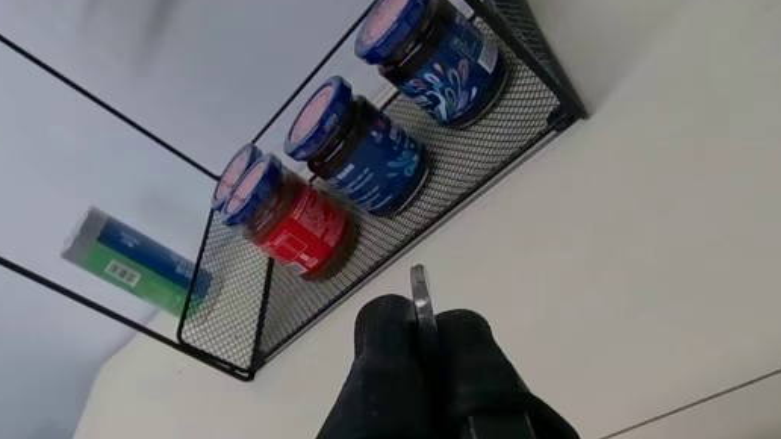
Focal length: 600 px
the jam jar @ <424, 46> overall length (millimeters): 94
